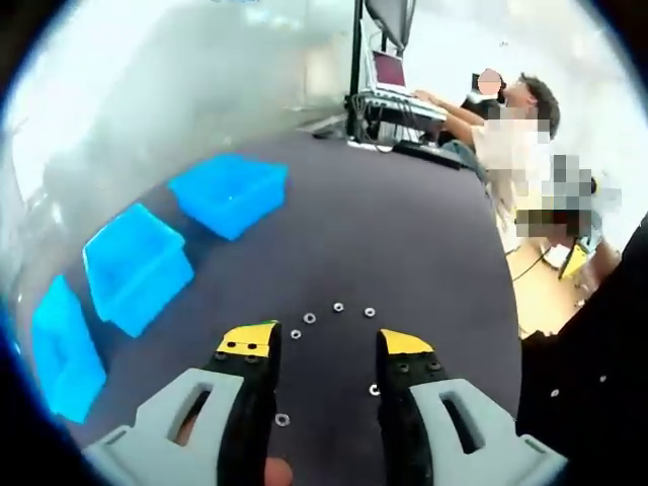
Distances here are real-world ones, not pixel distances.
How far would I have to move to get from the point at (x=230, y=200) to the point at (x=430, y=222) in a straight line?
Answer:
272 mm
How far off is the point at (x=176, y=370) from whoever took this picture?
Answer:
119 mm
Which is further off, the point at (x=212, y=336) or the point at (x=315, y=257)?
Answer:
The point at (x=315, y=257)
